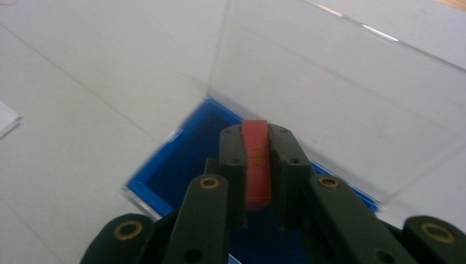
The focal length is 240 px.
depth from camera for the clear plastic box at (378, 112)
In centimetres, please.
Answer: The z-distance from the camera to the clear plastic box at (378, 112) is 19 cm.
